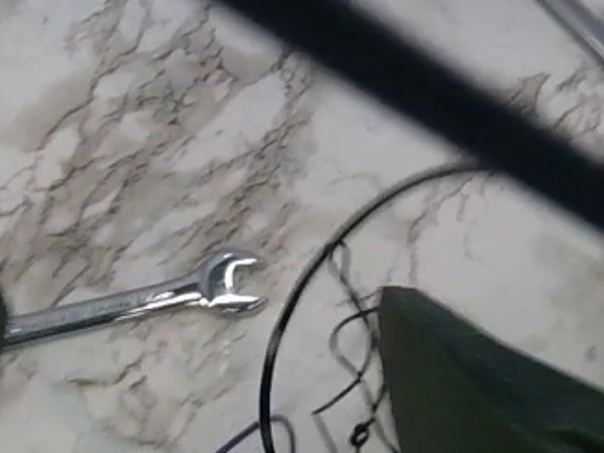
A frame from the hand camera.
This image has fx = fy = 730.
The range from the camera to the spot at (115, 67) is 0.34 metres.
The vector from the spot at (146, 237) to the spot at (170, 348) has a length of 0.05 metres.
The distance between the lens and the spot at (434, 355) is 0.12 metres.
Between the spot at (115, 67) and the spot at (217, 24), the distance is 0.06 metres.
